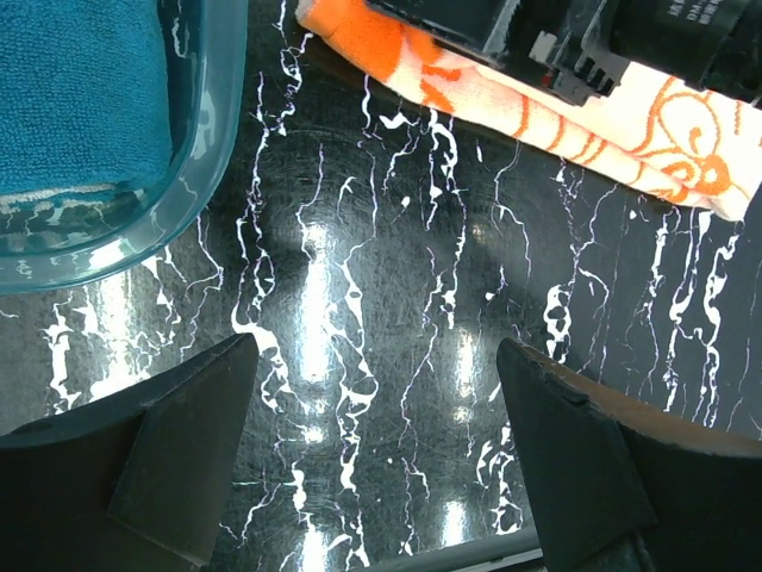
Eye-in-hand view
the towel at pixel <684, 145> forward separation from fingertips along the gripper's axis: 8.3 in.
the towel at pixel <684, 145> left-right relation to gripper: Right.
